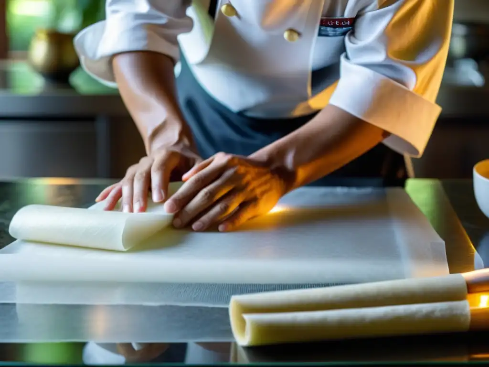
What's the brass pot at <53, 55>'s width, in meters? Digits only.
0.15
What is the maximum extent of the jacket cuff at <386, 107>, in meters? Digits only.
0.17
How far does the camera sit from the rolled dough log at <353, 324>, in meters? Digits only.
1.05
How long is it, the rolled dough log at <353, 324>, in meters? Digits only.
0.25
